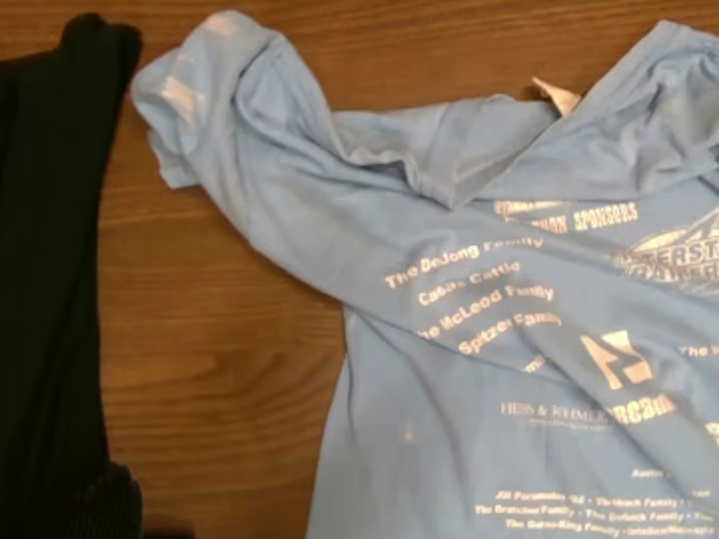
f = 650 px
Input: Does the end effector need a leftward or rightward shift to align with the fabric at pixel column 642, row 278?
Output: Going by the photo, right.
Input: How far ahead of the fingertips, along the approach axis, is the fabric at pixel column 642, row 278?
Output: I'd say 31.9 cm.
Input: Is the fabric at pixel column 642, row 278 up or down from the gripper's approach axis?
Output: It's down in the gripper's frame.
